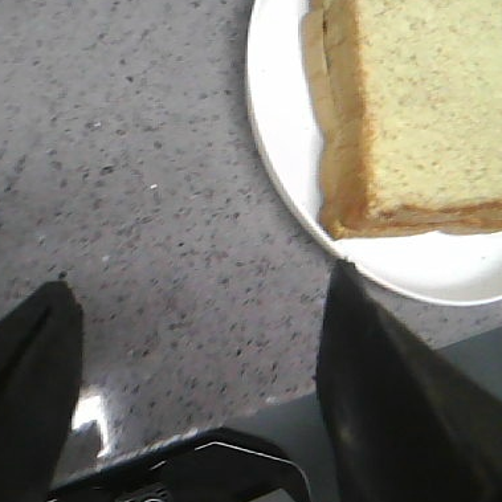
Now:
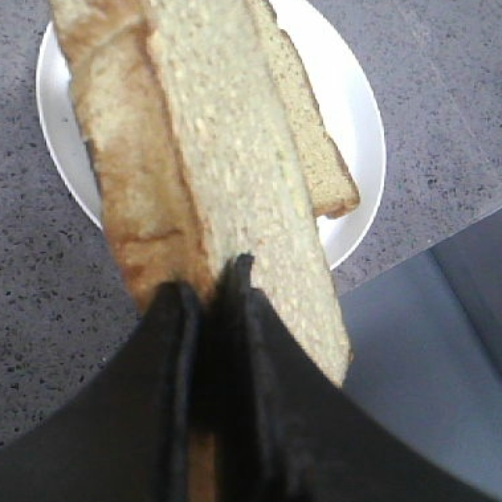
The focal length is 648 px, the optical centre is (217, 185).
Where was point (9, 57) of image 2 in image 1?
out of view
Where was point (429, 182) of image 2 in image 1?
out of view
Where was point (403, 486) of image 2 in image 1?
on the gripper
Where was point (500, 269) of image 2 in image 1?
out of view
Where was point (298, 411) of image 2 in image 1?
on the gripper
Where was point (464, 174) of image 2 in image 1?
out of view
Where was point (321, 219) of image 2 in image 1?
out of view
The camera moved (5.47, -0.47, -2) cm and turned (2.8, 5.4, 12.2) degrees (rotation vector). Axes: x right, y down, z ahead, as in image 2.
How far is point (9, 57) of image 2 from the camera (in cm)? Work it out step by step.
Match in image 1: out of view, so can't triangulate
Depth by eye: about 30.3 cm
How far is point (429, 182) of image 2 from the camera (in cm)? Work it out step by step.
Match in image 1: out of view, so can't triangulate
Depth by eye: about 38.2 cm
